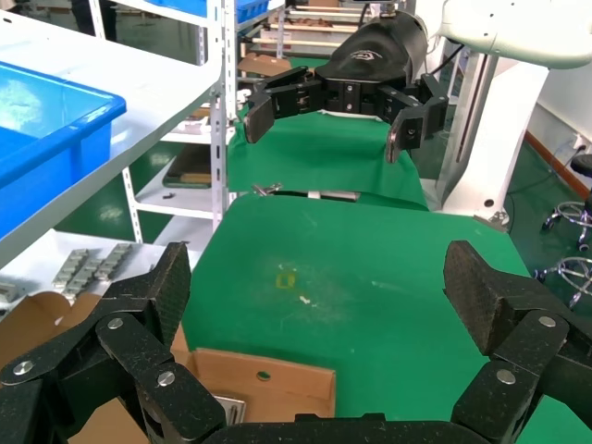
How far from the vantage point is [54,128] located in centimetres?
42.2

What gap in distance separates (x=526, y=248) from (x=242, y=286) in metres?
2.011

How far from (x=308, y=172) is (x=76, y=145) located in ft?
3.417

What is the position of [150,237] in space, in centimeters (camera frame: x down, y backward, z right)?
(7.3, -189.0, -68.9)

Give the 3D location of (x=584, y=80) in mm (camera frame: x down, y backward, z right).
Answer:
(-984, -2828, 2008)

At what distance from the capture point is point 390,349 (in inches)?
22.66

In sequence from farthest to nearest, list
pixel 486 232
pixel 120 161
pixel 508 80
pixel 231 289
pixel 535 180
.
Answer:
pixel 535 180, pixel 508 80, pixel 486 232, pixel 231 289, pixel 120 161

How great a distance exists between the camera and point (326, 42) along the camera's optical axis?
2.392 m

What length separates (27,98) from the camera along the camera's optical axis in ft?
1.351

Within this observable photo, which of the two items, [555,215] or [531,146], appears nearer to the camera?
[555,215]

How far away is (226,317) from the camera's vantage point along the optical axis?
0.604m

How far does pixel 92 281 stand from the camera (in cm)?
80.1

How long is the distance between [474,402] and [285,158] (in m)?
1.284

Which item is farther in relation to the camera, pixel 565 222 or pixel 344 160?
pixel 565 222

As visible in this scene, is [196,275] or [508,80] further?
[508,80]

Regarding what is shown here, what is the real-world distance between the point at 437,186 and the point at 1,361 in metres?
1.920

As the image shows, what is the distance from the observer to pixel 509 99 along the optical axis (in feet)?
5.357

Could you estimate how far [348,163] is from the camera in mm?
1327

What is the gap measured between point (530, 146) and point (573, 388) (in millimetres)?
3839

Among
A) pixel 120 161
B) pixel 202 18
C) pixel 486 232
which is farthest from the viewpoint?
pixel 202 18

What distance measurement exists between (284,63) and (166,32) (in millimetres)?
3609

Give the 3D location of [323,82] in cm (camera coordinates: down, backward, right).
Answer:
(-11.3, -32.9, 2.2)

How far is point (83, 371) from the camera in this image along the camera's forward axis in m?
0.095
